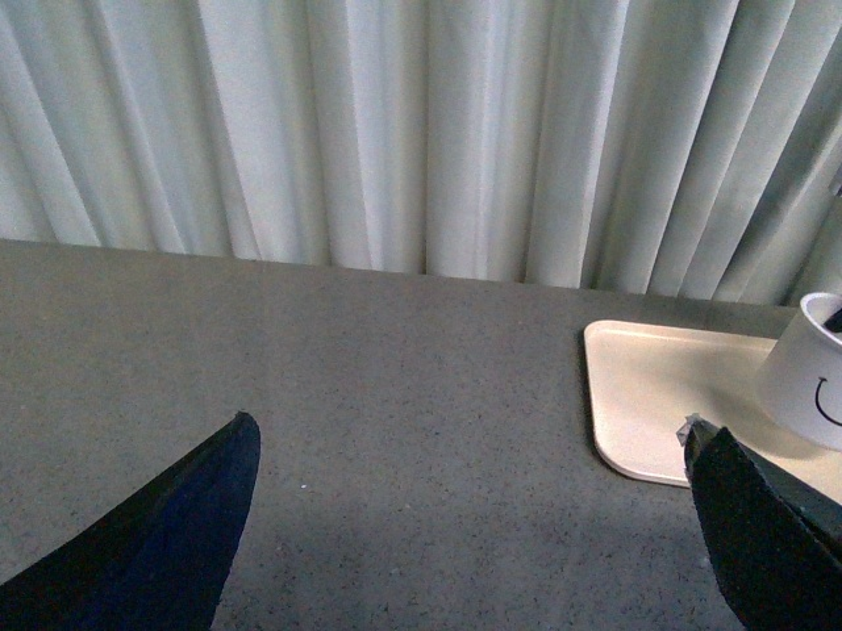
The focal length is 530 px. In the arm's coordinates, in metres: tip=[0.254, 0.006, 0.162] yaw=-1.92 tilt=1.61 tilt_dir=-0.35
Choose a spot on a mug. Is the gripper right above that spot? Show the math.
Mug: at (799, 377)
Where the gripper would land: below the picture
Gap right in the picture: about 0.267 m
Gap up in the picture: about 0.229 m
Picture right, in the arm's axes = (cos(yaw), sin(yaw)) = (cos(-1.92), sin(-1.92)) = (-0.342, -0.940)
Picture up, in the arm's axes = (-sin(yaw), cos(yaw)) = (0.940, -0.342)
Move = gap right * picture right + gap up * picture up = 0.267 * (-0.342, -0.940) + 0.229 * (0.940, -0.342) = (0.124, -0.329) m
Goal = tip + move = (0.254, 0.006) + (0.124, -0.329) = (0.378, -0.323) m
Length of the move = sqrt(0.124^2 + (-0.329)^2) = 0.352 m
Lined up (within 0.02 m)? 0.352 >= 0.02, so no
